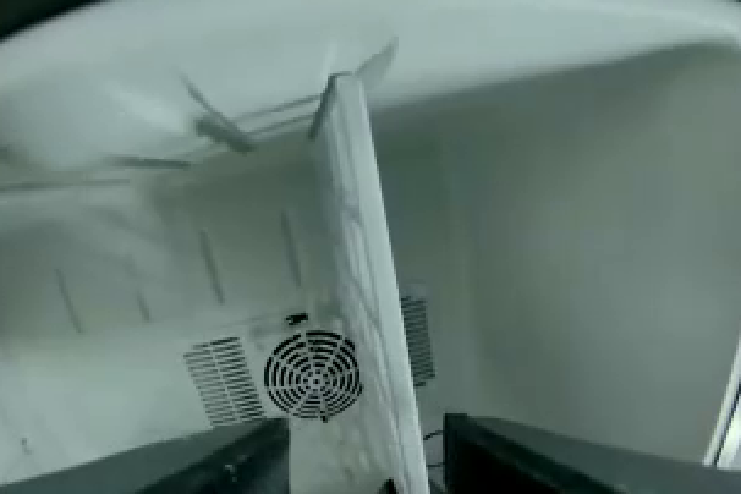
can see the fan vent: true
